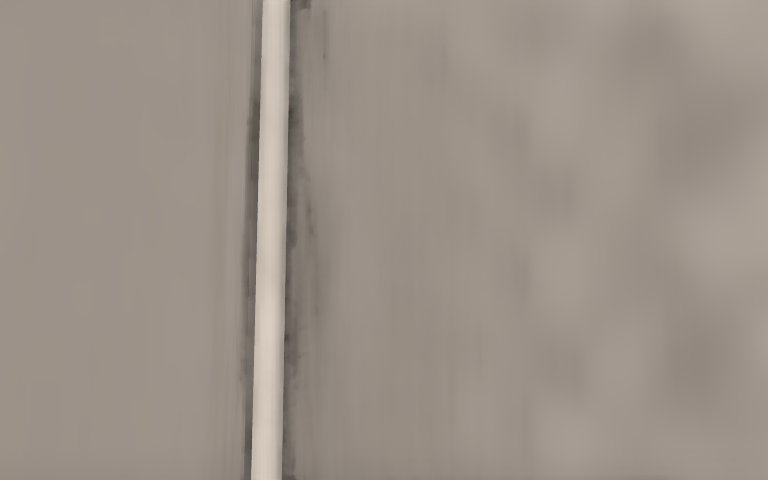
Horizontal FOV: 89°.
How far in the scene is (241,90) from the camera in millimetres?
390

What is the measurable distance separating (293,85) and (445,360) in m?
0.991

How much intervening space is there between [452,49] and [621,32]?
9.5 cm

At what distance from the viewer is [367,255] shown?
308mm

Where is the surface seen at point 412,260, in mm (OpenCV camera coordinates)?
(16, 11, 219)

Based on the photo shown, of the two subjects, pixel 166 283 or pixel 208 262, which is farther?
pixel 208 262

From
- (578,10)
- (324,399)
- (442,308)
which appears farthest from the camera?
(324,399)

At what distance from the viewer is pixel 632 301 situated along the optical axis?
0.299 ft

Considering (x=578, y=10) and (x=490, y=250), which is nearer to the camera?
(x=578, y=10)

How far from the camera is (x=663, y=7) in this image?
8.6 cm

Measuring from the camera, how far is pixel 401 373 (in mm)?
231

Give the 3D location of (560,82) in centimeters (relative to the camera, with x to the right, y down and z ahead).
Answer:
(5.1, -4.6, 11.5)

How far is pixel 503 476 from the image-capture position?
13.6 centimetres

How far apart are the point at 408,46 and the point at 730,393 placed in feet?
0.723

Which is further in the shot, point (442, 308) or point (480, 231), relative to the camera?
point (442, 308)

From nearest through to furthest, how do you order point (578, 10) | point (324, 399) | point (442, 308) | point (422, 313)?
point (578, 10) < point (442, 308) < point (422, 313) < point (324, 399)

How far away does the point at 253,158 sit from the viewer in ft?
3.959

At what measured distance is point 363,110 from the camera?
0.330 metres

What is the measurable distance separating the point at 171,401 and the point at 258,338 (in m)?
1.078

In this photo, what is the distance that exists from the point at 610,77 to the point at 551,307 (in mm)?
63

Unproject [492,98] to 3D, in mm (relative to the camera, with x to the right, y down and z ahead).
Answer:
(41, -53, 148)

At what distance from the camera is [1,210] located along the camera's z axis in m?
0.028
